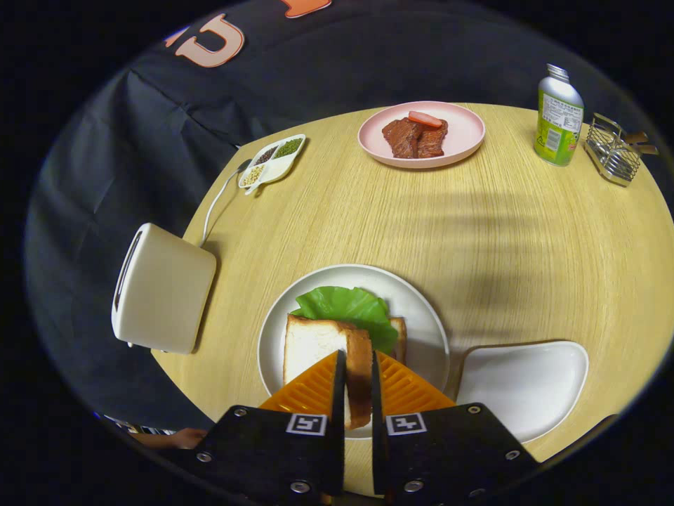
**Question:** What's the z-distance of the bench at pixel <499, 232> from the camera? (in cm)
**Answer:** 19.4cm.

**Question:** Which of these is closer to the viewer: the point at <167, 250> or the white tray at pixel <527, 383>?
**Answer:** The white tray at pixel <527, 383>.

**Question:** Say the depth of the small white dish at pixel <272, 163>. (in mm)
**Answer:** 444mm.

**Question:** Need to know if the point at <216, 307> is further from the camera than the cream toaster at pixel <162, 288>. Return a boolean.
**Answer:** True

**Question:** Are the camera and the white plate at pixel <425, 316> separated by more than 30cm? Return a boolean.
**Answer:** False

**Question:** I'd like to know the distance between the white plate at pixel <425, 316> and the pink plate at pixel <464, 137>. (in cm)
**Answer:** 29.6cm.

